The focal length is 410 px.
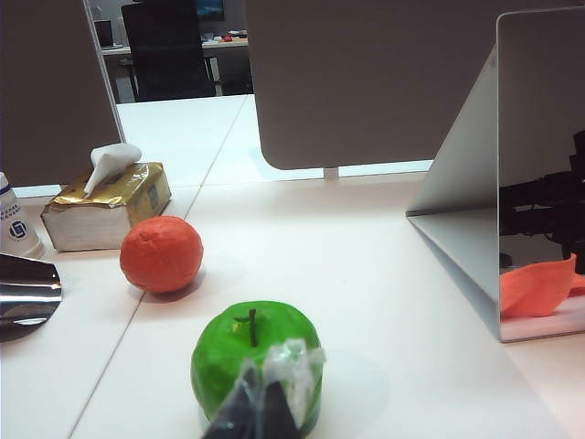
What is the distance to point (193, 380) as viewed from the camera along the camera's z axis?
0.792ft

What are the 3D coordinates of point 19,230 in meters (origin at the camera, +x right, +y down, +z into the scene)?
(-0.314, 0.012, 0.466)

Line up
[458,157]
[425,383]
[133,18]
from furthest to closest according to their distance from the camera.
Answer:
[133,18]
[458,157]
[425,383]

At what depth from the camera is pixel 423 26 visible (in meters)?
0.525

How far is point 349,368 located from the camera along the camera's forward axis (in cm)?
30.5

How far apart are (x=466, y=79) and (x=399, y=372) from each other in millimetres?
422

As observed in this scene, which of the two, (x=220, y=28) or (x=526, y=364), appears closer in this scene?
(x=526, y=364)

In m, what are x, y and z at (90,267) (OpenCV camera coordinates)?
(-0.230, 0.052, 0.458)

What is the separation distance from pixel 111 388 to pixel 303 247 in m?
0.229

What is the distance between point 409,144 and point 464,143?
0.243 m

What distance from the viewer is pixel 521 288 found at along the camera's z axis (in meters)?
0.299

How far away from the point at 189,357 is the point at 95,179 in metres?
0.262

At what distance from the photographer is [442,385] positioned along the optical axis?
28.5 centimetres

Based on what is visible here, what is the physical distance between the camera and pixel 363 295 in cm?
37.8

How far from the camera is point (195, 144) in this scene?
0.837 metres

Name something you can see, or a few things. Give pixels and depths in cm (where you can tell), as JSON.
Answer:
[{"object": "white bottle", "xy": [14, 230], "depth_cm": 45.9}, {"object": "mirror", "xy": [539, 165]}, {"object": "glossy green apple", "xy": [248, 351], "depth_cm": 23.6}, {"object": "gold tissue box", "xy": [105, 210], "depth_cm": 46.3}]

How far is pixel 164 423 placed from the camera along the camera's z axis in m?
0.276

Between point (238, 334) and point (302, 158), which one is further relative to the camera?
point (302, 158)
